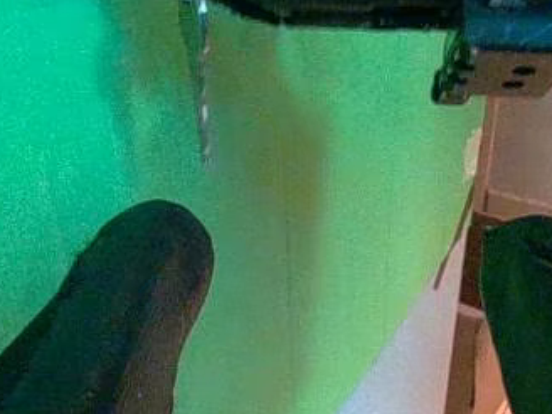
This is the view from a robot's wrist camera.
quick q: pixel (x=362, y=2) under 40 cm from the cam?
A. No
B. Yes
B. Yes

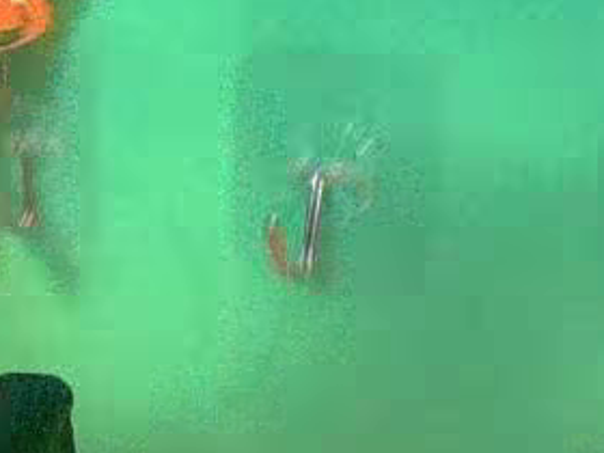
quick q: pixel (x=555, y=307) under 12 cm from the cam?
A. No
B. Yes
A. No

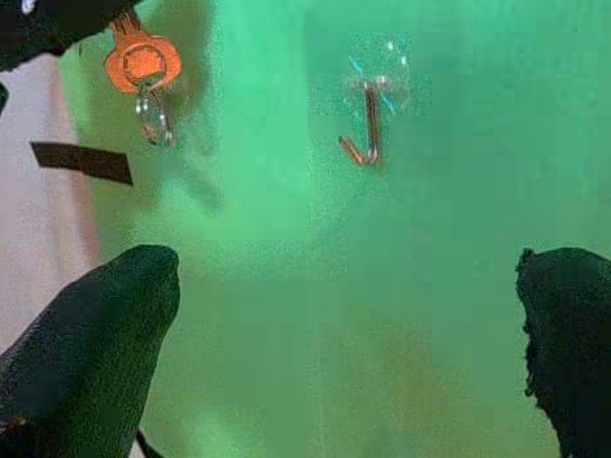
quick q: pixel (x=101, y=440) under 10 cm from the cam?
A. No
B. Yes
B. Yes

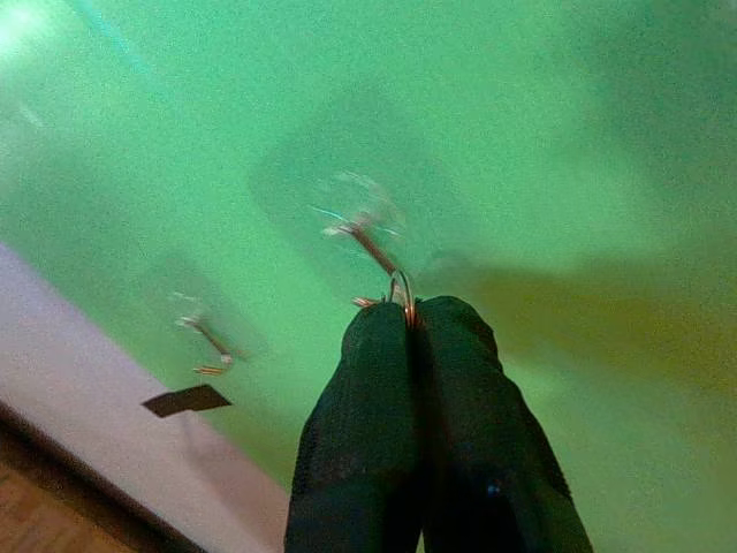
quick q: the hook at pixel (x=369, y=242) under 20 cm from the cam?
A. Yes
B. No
A. Yes

